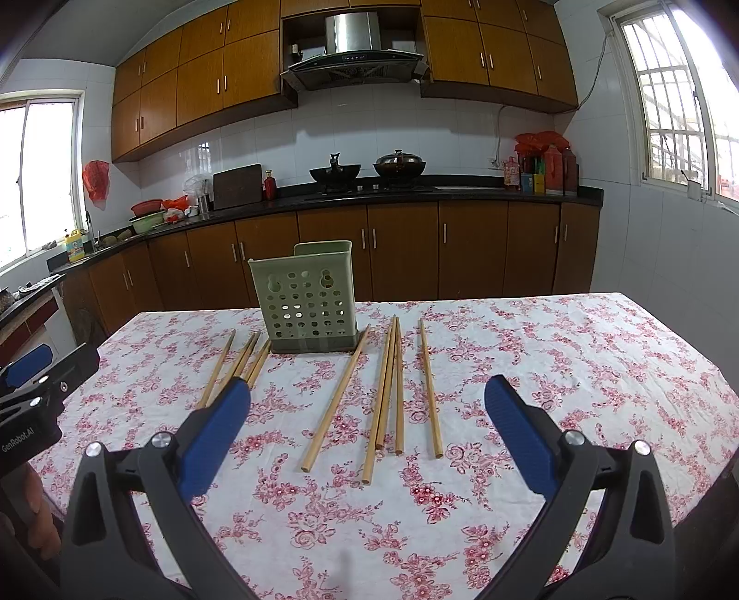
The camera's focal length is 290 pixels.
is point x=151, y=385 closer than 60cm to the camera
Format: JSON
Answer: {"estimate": true}
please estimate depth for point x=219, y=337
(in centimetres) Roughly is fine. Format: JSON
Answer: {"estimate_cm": 43}
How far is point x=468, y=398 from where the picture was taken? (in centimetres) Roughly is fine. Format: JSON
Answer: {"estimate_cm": 29}
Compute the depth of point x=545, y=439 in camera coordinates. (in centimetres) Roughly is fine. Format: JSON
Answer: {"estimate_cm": 7}
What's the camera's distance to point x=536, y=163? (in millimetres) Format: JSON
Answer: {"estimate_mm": 1594}
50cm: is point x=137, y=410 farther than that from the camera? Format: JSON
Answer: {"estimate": false}
